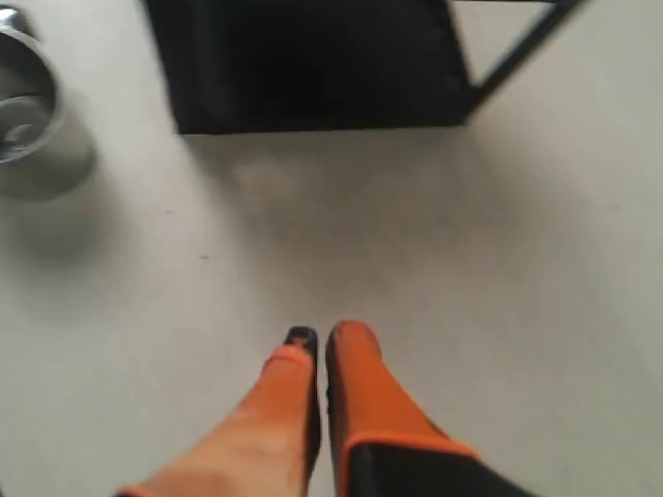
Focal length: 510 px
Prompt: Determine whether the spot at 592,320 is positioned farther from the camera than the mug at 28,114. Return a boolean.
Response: True

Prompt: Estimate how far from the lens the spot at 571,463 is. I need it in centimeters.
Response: The depth is 36 centimeters.

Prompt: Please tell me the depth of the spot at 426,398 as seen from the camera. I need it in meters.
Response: About 0.35 meters from the camera.

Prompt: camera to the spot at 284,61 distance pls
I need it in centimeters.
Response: I'd estimate 38 centimeters.

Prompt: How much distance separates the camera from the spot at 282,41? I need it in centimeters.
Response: 39 centimeters from the camera.

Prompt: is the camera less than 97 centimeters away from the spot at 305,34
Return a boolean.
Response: True

